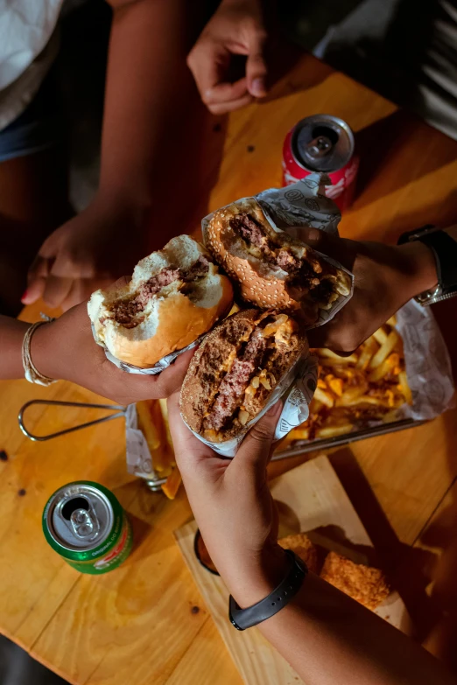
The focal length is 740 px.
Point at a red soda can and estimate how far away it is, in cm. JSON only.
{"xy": [322, 156], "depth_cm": 68.3}
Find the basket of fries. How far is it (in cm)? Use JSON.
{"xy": [378, 385], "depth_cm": 70.5}
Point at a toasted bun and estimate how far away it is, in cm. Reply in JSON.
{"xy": [161, 307], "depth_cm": 50.7}
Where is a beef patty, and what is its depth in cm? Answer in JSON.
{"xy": [236, 381], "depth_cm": 52.1}
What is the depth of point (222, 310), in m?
0.53
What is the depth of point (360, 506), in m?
0.70
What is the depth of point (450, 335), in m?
0.73
